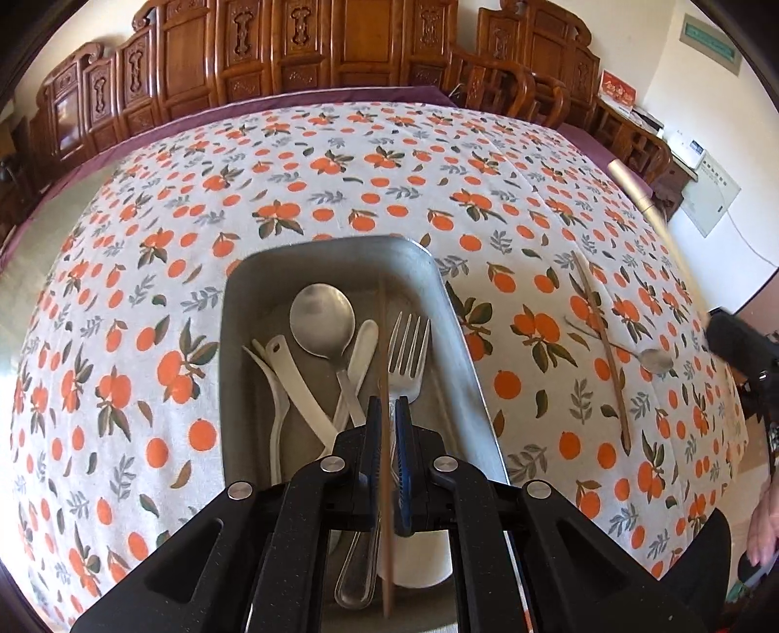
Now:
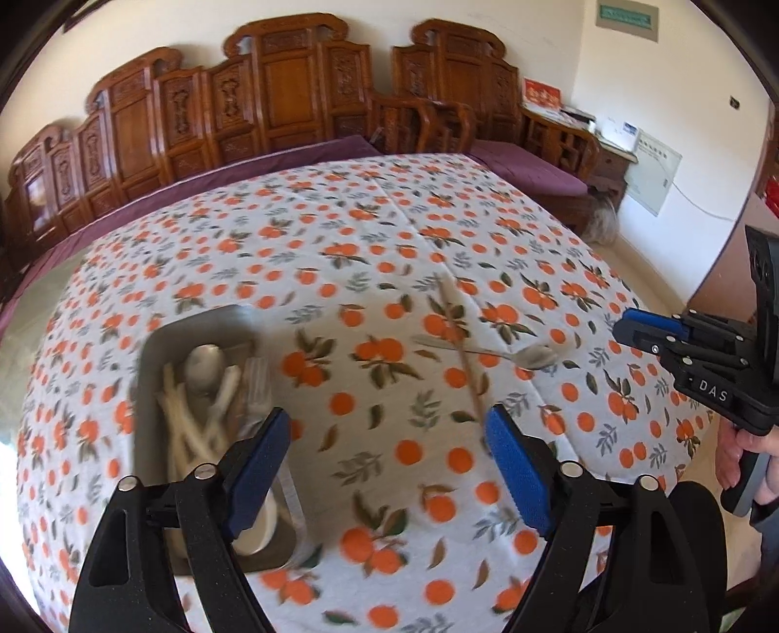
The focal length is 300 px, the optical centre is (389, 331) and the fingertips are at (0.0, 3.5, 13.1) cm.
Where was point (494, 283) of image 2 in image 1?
[617, 276]
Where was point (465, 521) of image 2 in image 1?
[605, 516]
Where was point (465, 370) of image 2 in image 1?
[609, 362]
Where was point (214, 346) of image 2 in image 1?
[334, 289]
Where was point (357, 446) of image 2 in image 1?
[524, 437]
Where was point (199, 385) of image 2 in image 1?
[319, 342]
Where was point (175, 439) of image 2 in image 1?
[278, 420]
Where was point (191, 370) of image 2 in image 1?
[301, 318]
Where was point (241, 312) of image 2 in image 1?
[396, 247]
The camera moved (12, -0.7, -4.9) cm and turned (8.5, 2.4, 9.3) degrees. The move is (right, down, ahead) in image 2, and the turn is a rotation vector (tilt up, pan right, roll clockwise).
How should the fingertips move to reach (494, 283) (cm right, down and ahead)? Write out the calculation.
Same point in image 1: (617, 276)
Lens distortion: too large to triangulate
Depth: about 34.3 cm
Right of the camera: about 12.7 cm
Down from the camera: about -5.7 cm
From the fingertips = (right, down, depth) - fingertips = (12.7, -5.7, 34.3) - (0.0, 3.5, 13.1) = (12.7, -9.2, 21.2) cm
Would closing now pinch that exact spot? no
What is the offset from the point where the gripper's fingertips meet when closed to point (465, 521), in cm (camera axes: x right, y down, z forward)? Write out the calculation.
Same point in image 1: (605, 516)
Lens distortion: too large to triangulate
Depth: about 18.1 cm
Right of the camera: about 5.5 cm
Down from the camera: about 13.8 cm
From the fingertips = (right, down, depth) - fingertips = (5.5, 13.8, 18.1) - (0.0, 3.5, 13.1) = (5.5, 10.3, 5.0) cm
Would closing now pinch that exact spot? no
